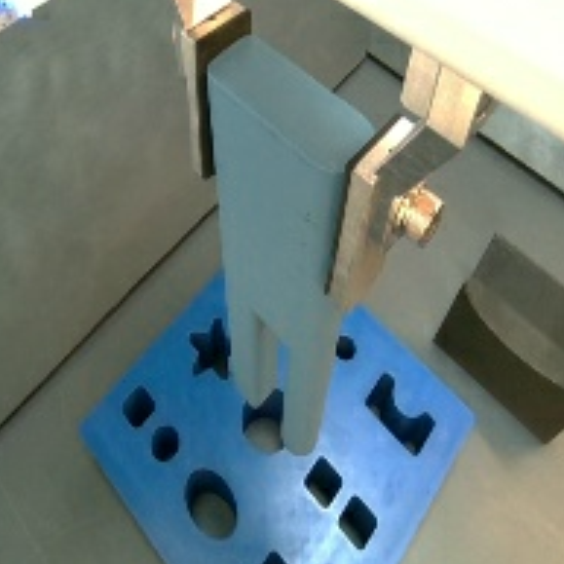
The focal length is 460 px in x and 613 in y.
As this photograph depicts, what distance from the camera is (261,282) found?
176mm

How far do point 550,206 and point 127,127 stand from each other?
1.609ft

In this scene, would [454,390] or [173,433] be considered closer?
[173,433]

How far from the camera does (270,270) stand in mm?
168

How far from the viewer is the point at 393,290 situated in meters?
0.494

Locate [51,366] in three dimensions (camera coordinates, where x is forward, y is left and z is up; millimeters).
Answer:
(415, 218, -60)

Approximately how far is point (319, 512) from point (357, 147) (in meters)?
0.265

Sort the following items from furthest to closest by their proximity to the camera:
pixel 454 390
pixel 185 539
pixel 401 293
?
1. pixel 401 293
2. pixel 454 390
3. pixel 185 539

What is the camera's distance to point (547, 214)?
0.561 m

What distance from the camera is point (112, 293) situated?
45.0 centimetres

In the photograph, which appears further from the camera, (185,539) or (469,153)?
(469,153)

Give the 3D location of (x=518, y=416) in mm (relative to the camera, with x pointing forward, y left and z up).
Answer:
(435, -220, -94)

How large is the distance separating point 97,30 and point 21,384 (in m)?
0.245

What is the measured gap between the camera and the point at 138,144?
1.439 ft

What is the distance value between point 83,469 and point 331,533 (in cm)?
21.8

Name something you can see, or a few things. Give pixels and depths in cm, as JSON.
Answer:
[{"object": "blue board", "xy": [208, 501], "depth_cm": 37.5}]

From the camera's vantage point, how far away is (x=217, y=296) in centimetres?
41.7

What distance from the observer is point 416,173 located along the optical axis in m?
0.112
